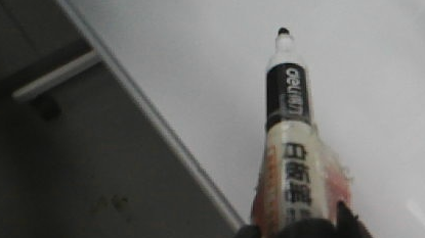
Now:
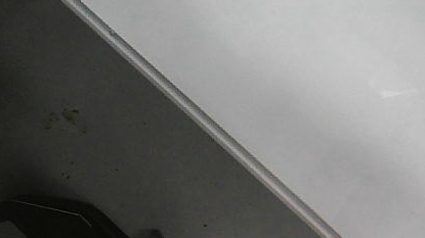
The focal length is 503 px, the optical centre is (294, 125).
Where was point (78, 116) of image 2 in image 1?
[125, 204]
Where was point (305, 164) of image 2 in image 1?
out of view
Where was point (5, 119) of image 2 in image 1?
[56, 195]
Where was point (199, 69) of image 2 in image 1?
hidden
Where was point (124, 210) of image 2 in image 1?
out of view
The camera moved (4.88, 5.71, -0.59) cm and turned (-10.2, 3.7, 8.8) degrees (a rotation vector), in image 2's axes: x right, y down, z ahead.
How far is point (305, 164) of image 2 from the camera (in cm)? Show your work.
Match in image 1: out of view, so can't triangulate
Depth by eye ≈ 42.5 cm
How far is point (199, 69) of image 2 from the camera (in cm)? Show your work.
Match in image 1: hidden, so can't triangulate
Depth by eye ≈ 44.1 cm
